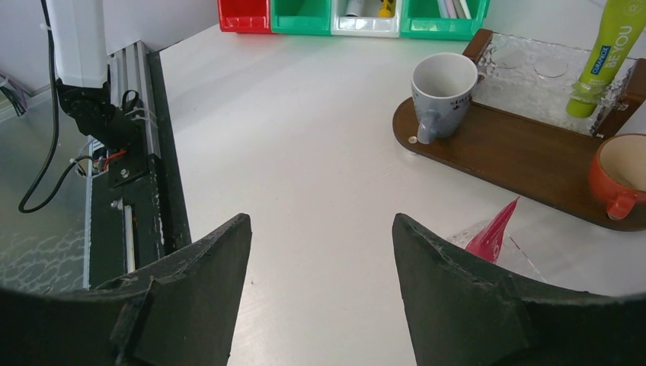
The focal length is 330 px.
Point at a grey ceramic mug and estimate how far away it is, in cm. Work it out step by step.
Pixel: (445, 74)
Edges: (441, 53), (450, 135)
Span in the image = √((450 − 441)² + (135 − 53)²) = 82 px
Real span ≈ 9.7 cm
Distance = focal length × real span ÷ span in the image = 330 × 9.7 ÷ 82 = 39.0 cm
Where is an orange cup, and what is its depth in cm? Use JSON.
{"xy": [618, 168], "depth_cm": 30.9}
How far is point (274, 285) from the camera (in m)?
0.401
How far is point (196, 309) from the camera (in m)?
0.083
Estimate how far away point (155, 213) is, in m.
0.498
